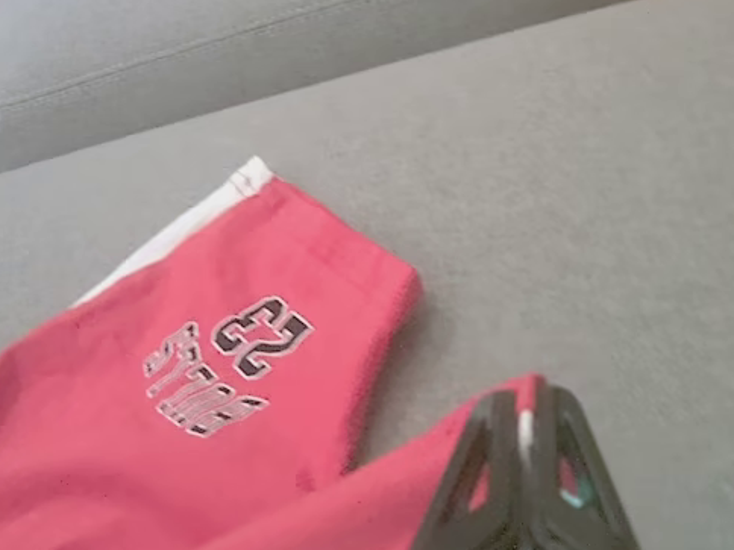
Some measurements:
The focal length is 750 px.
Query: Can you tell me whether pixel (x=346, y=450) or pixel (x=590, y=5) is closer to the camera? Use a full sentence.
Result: From the camera's viewpoint, the closer of pixel (x=346, y=450) and pixel (x=590, y=5) is pixel (x=346, y=450).
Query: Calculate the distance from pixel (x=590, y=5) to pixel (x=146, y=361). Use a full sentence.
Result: The 3D distance between pixel (x=590, y=5) and pixel (x=146, y=361) comes to 0.420 m.
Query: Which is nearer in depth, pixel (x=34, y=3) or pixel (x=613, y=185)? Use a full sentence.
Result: When pixel (x=34, y=3) and pixel (x=613, y=185) are compared by distance to the camera, the closer is pixel (x=613, y=185).
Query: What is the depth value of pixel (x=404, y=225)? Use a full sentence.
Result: Relative to the camera, pixel (x=404, y=225) sits at a depth of 0.327 m.
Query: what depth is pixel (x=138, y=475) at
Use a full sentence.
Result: Pixel (x=138, y=475) lies at roughly 0.269 m from the camera.
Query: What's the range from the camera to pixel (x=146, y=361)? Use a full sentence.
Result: From the look of it, pixel (x=146, y=361) is 0.317 m from the camera.
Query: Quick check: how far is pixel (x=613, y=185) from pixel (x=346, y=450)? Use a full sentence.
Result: Going straight from pixel (x=613, y=185) to pixel (x=346, y=450) covers 0.151 m.
